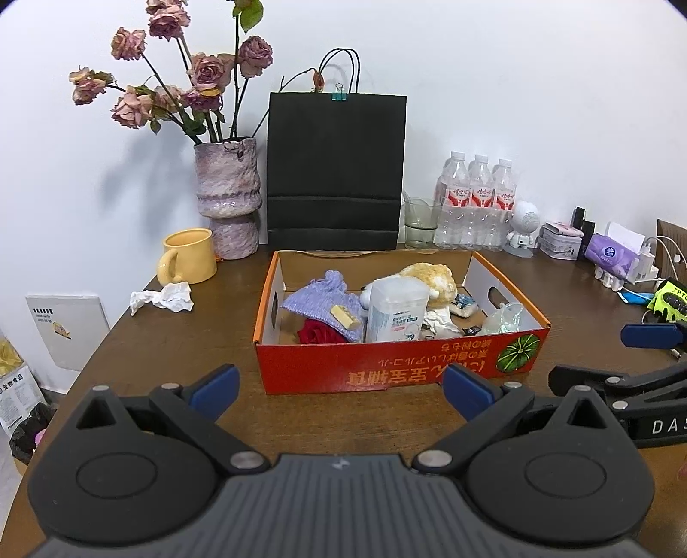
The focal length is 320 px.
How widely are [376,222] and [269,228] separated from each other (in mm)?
208

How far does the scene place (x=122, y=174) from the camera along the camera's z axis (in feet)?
2.051

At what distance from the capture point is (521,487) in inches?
1.77

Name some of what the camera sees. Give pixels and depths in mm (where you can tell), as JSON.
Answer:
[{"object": "wooden table", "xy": [180, 368], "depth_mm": 351}, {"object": "lilac knit pouch", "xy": [320, 298], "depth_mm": 388}, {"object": "clear crumpled wrapper", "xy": [502, 317]}, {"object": "vase", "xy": [227, 195], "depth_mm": 558}, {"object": "yellow mug", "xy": [188, 257], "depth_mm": 515}]

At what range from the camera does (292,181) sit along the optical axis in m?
0.571

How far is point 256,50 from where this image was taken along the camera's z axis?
39.6cm

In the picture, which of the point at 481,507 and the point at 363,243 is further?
the point at 363,243

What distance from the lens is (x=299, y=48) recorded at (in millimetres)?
536

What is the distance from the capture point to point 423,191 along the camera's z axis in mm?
708

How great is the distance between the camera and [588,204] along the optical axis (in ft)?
2.380

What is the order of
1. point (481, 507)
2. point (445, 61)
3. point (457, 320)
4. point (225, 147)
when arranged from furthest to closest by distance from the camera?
point (445, 61)
point (225, 147)
point (457, 320)
point (481, 507)

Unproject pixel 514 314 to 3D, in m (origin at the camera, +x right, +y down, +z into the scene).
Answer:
(0.213, 0.033, 0.355)

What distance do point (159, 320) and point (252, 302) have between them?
0.153 metres

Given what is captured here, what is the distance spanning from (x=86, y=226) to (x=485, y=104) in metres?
1.078

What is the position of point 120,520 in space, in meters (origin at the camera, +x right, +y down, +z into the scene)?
(-0.038, 0.040, 0.034)

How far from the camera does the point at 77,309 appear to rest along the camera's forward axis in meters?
0.783

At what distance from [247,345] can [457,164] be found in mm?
570

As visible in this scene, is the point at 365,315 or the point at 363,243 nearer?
the point at 365,315
